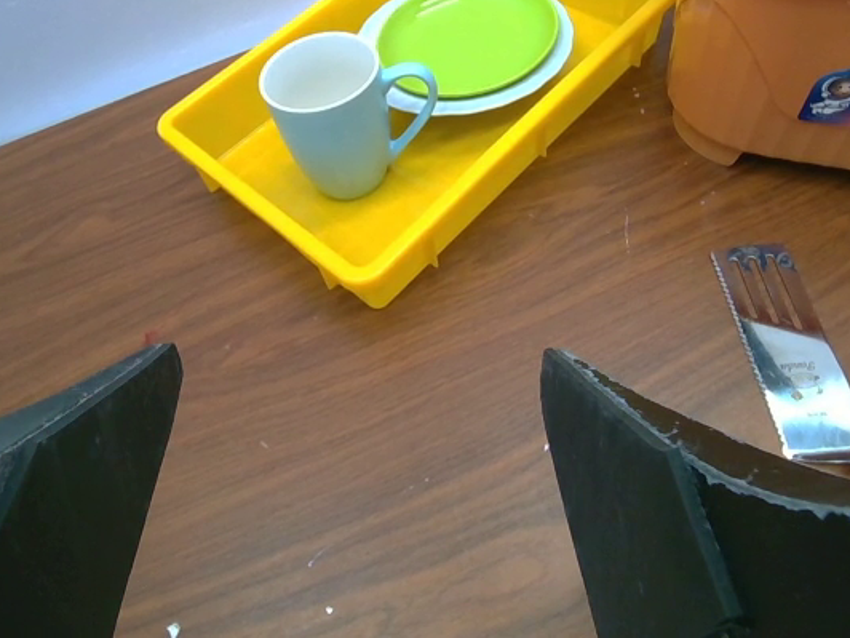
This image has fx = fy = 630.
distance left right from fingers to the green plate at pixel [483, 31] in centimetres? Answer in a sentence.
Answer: My estimate is 8.7 cm right.
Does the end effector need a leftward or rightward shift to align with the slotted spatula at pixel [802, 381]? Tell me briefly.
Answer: Right, judging by the image.
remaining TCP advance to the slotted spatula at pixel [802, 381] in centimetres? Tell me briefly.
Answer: 10.1 cm from the fingertips.
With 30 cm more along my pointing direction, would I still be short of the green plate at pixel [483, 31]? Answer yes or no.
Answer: Yes
